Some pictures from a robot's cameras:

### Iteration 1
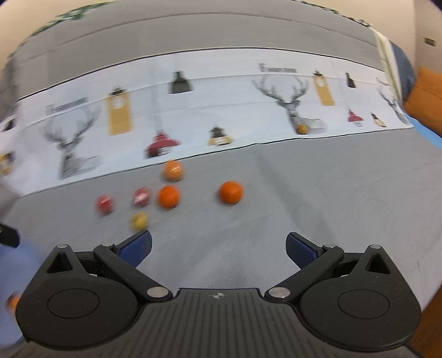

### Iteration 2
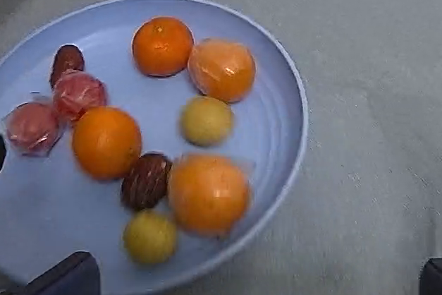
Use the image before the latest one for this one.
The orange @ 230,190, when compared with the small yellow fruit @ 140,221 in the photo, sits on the right.
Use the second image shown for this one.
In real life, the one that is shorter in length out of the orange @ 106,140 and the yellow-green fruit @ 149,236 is the yellow-green fruit.
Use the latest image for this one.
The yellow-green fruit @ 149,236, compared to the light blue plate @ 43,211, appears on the right side in the image.
